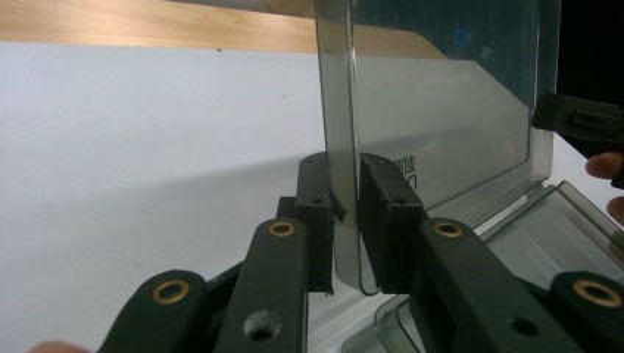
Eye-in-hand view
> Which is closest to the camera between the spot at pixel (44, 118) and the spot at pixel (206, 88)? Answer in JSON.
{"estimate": "spot at pixel (44, 118)"}
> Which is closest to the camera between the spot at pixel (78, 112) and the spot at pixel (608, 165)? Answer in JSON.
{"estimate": "spot at pixel (78, 112)"}
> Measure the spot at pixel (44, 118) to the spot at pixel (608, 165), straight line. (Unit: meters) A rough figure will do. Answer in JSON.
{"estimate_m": 0.33}
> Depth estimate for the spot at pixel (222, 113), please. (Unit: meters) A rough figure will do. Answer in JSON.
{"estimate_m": 0.18}
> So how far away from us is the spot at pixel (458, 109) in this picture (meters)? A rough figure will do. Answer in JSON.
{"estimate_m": 0.17}
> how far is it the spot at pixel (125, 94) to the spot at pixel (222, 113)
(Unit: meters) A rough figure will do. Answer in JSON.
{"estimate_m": 0.05}
